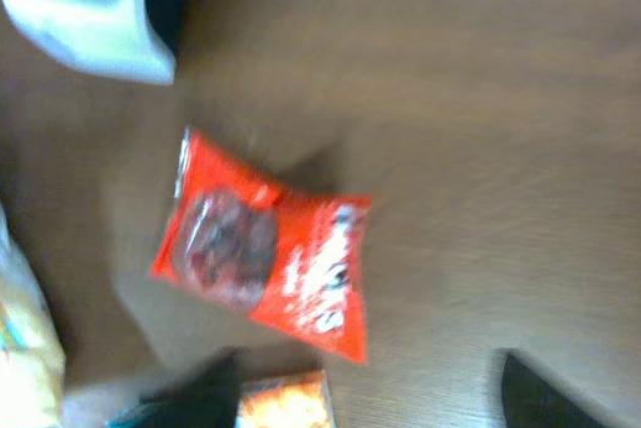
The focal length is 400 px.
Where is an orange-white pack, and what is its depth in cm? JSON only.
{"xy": [261, 246], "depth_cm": 26.2}
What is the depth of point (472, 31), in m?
0.29
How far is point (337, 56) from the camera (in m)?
0.29
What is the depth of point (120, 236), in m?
0.30
